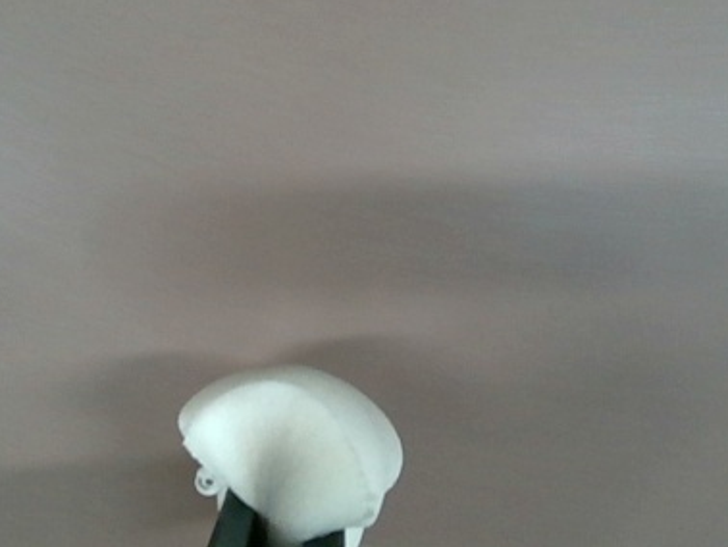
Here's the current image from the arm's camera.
which one closer to camera, the spot at [636, 22] or the small pale cream bun at [291, 453]? the small pale cream bun at [291, 453]
Work out how far the spot at [99, 351] is from the camera's viewpoint. (Unit: inches) around 7.4 in
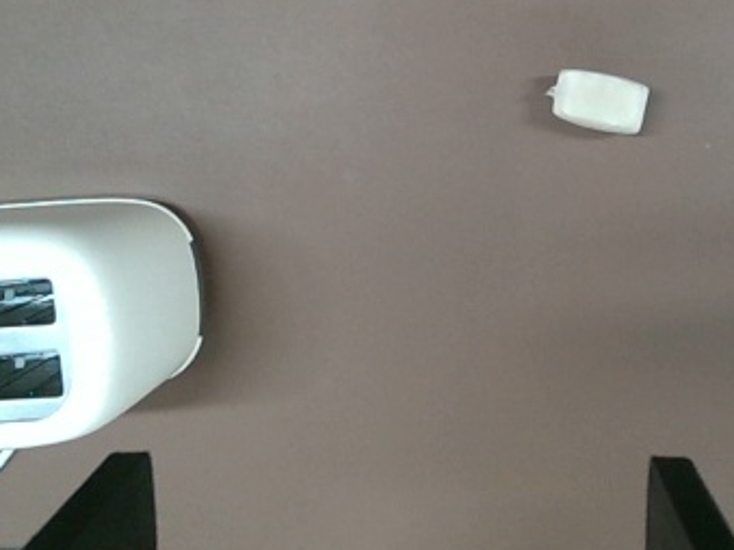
which one closer to camera, the spot at [174, 470] or the small cream bun at [600, 100]? the small cream bun at [600, 100]
Work out how far the spot at [551, 163] is from the camera's viewpoint. (Unit: inches) around 23.3 in
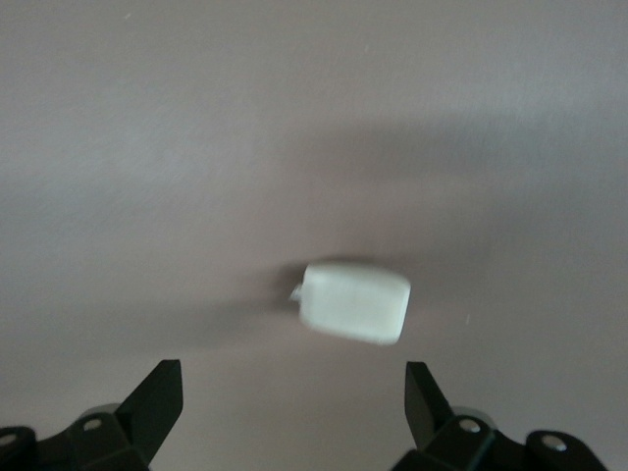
which one closer to camera, the spot at [181, 133] or the spot at [432, 330]? the spot at [181, 133]
Work out how far the spot at [124, 214] is from the camera's viewpoint. (Unit: inches) around 9.2 in
